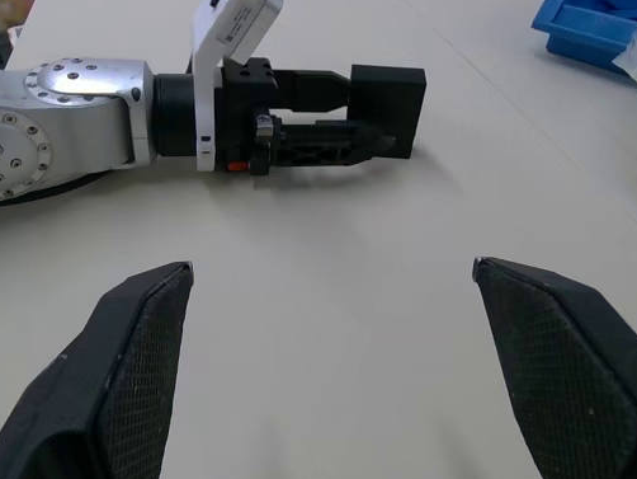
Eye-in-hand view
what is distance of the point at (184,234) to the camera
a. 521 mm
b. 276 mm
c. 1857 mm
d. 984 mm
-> b
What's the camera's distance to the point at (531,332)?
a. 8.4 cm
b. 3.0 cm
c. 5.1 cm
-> a
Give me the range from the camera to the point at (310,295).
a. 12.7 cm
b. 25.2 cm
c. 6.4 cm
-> b
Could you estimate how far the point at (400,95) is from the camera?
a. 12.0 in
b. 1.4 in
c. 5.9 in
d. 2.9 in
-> a
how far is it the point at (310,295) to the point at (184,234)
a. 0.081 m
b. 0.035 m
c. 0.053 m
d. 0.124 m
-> a
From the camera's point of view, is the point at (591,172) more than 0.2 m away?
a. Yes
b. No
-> a
